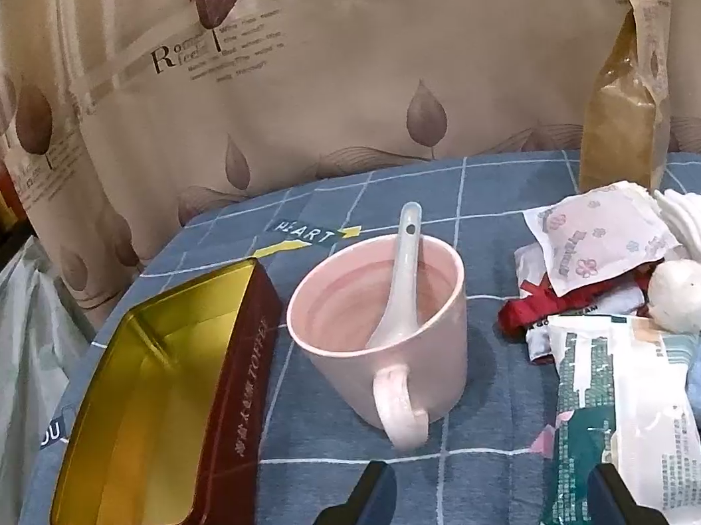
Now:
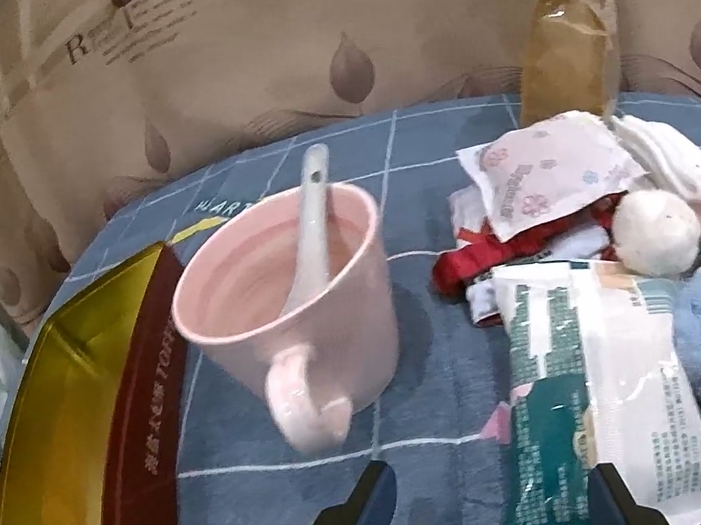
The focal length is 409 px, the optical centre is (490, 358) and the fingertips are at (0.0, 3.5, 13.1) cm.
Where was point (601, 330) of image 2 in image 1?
[630, 374]
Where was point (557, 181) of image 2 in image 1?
[606, 248]
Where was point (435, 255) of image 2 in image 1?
[501, 300]
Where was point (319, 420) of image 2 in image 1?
[416, 424]
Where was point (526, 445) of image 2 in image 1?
[565, 458]
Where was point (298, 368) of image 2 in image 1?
[400, 382]
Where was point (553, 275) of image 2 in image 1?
[597, 326]
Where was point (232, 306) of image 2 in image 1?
[330, 326]
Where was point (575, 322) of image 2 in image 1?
[610, 366]
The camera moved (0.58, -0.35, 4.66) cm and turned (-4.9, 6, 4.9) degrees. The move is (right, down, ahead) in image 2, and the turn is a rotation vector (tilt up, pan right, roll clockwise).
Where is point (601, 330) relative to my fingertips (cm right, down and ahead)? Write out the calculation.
In image 1: (630, 374)
Lens distortion: too large to triangulate
Depth ≈ 15.8 cm
Right of the camera = (x − centre x) × depth / focal length = (601 − 490) × 15.8 / 409 = 4.3 cm
Down from the camera = (y − centre y) × depth / focal length = (330 − 358) × 15.8 / 409 = -1.1 cm
Offset = (right, down, depth) − fingertips = (4.3, -1.1, 15.8) − (0.0, 3.5, 13.1) = (4.3, -4.6, 2.7) cm
Between the fingers? no
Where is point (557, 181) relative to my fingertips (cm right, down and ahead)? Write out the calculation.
In image 1: (606, 248)
Lens distortion: too large to triangulate
Depth ≈ 19.4 cm
Right of the camera ≈ 3.5 cm
Down from the camera ≈ -9.1 cm
Offset = (right, down, depth) − fingertips = (3.5, -9.1, 19.4) − (0.0, 3.5, 13.1) = (3.5, -12.6, 6.3) cm
Between the fingers? no
